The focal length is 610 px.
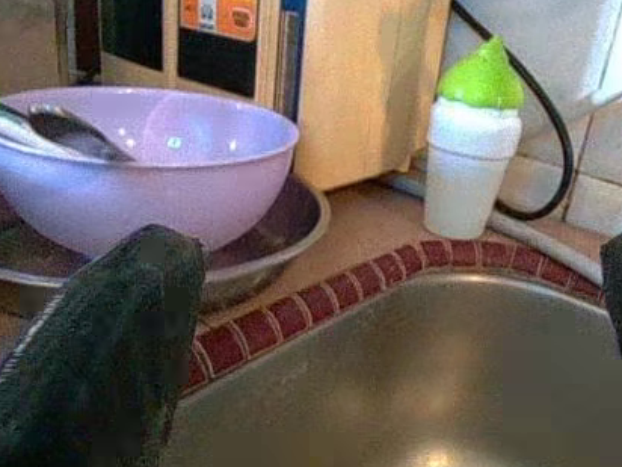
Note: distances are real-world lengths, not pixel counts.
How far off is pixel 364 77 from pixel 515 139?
91 millimetres

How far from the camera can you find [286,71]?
0.326 m

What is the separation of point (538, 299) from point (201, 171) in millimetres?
198

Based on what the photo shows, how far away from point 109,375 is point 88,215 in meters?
0.183

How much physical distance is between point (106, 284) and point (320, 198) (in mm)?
230

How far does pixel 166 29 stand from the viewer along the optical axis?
377mm

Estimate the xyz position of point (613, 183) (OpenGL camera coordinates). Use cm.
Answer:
(19.5, 3.2, -37.5)

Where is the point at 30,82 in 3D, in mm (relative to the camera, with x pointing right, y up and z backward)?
(-170, 93, -378)

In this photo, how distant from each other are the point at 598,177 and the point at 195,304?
13.93 inches

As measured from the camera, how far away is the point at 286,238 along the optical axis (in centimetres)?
29.5

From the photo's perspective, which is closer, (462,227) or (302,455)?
(302,455)

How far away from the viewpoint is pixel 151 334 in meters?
0.078

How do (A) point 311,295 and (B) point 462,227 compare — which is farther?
(B) point 462,227

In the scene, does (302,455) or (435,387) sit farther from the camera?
(435,387)

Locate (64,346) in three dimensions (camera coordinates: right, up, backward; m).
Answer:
(-0.026, -0.012, -0.066)

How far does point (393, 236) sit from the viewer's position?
351mm

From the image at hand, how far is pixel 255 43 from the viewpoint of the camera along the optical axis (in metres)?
0.332

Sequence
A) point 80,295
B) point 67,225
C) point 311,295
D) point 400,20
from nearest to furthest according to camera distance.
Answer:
point 80,295, point 67,225, point 311,295, point 400,20

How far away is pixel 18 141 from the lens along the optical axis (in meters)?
0.247

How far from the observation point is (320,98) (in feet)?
1.066

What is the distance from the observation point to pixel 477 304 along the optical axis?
33.6cm

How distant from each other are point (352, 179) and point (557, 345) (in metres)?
0.150

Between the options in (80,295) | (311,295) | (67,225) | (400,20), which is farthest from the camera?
(400,20)
